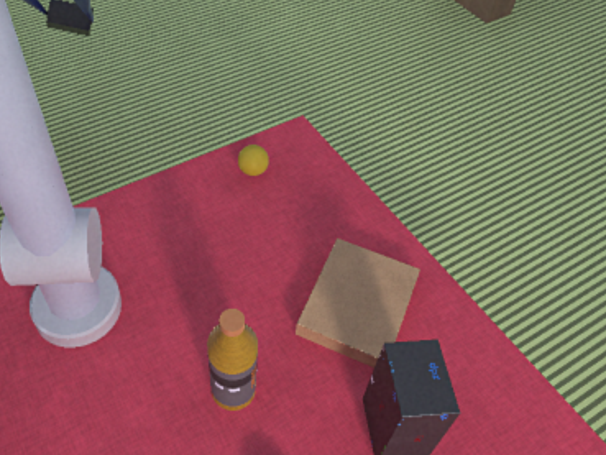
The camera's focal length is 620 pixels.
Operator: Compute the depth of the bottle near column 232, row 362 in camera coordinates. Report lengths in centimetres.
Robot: Roughly 75.3 centimeters from the viewpoint.
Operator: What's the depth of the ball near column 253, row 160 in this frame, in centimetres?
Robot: Depth: 108.8 centimeters.
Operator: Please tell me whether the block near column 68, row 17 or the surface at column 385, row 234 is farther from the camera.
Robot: The surface at column 385, row 234 is farther.
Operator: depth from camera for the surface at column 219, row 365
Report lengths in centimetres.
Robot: 76.0 centimeters.
